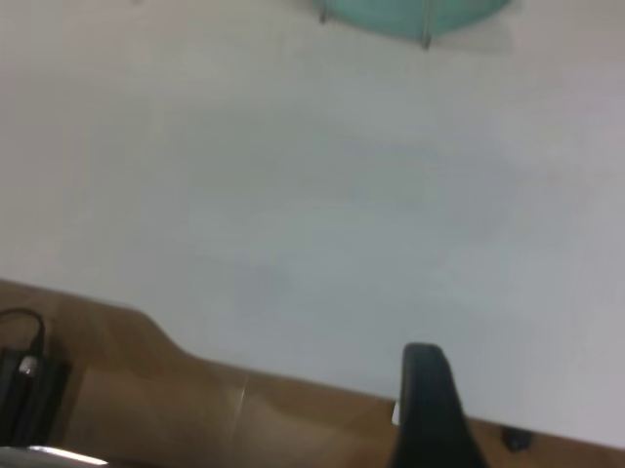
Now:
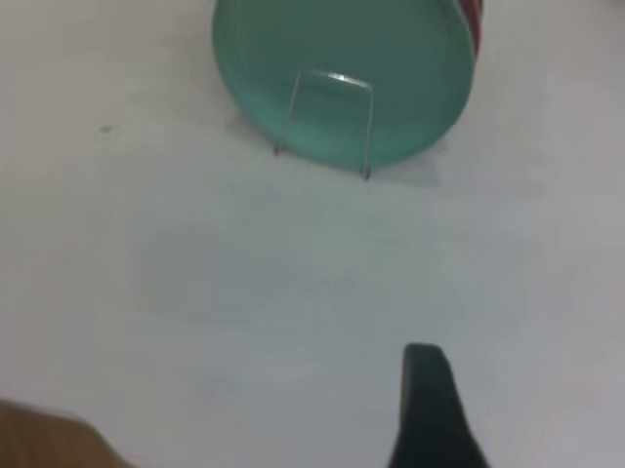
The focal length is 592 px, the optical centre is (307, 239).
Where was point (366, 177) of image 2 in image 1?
[426, 47]
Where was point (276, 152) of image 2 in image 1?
[323, 20]
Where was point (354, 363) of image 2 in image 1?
[409, 255]
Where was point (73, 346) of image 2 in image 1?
[125, 241]
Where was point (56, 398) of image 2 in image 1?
[113, 291]
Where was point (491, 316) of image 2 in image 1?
[560, 202]
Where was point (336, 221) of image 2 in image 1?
[390, 100]
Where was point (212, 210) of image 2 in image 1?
[255, 92]
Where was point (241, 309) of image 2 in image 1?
[290, 201]
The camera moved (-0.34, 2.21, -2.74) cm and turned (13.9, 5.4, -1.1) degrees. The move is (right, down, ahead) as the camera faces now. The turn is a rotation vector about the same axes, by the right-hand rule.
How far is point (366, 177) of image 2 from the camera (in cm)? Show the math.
In image 1: (426, 47)
Lens distortion: small
Corrected for the turn = (426, 47) rotated by (-13.9, -5.4, 1.1) degrees = (367, 200)
Disparity in y = 200 − 177 = 23 px
Pixels from centre = 200 − 239 = -39 px
Depth = (focal length × move down − pixels from centre × move ahead) ÷ disparity = (592 × 2.21 − (-39) × (-2.74)) ÷ 23 = (1308.32 − 106.86) ÷ 23 = 1201.46 ÷ 23 = 52.2 cm
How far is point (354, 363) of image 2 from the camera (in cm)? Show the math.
In image 1: (409, 255)
Lens distortion: small
Corrected for the turn = (409, 255) rotated by (-13.9, -5.4, 1.1) degrees = (353, 403)
Disparity in y = 403 − 363 = 40 px
Pixels from centre = 403 − 239 = 164 px
Depth = (focal length × move down − pixels from centre × move ahead) ÷ disparity = (592 × 2.21 − 164 × (-2.74)) ÷ 40 = (1308.32 − (-449.36)) ÷ 40 = 1757.68 ÷ 40 = 43.9 cm
